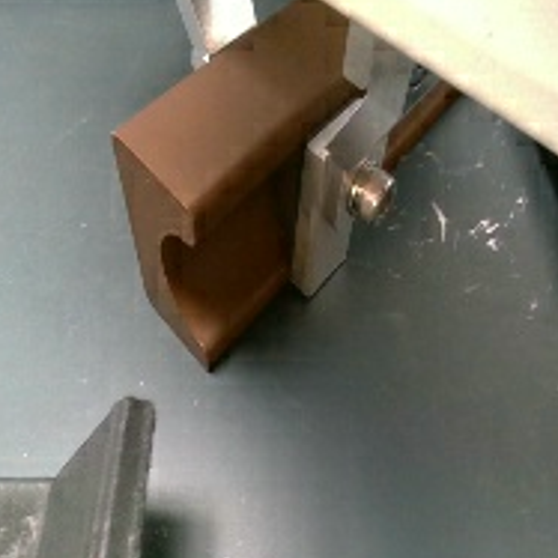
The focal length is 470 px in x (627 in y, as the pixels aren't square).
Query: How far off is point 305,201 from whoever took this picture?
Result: 5.0 in
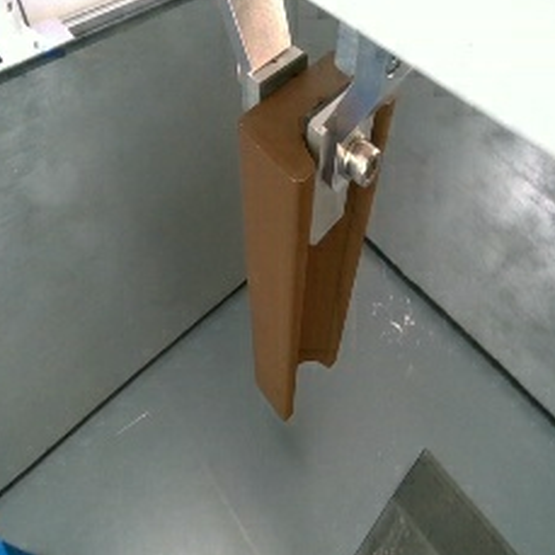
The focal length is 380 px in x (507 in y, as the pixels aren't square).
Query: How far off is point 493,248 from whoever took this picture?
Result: 14.5 in
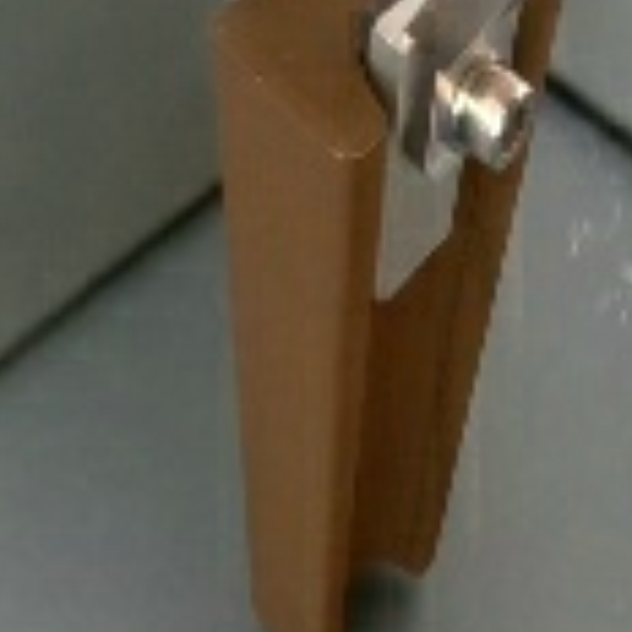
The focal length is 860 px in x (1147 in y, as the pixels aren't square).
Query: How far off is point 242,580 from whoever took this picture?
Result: 10.0 in
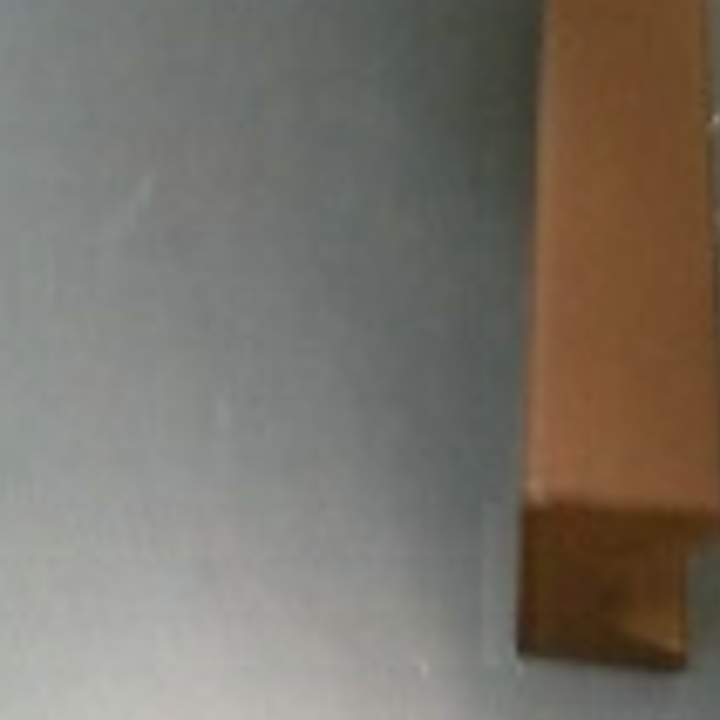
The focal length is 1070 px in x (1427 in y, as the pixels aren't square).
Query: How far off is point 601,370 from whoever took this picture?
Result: 5.9 in
